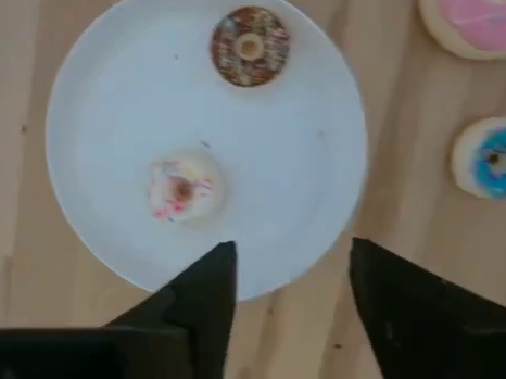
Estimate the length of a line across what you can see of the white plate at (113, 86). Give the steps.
Real span ≈ 20.9 cm
Opposite edges: (46, 144), (366, 144)
Apparent span = 366 - 46 = 320 px
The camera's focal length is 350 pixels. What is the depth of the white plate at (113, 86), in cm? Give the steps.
Distance from the camera = focal length * real span / apparent span = 350 * 20.9 / 320 = 22.9 cm
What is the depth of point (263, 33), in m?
0.22
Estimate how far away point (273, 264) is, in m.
0.24
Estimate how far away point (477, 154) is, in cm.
22.4
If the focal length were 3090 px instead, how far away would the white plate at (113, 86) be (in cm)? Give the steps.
Distance from the camera = focal length * real span / apparent span = 3090 * 20.9 / 320 = 201.8 cm
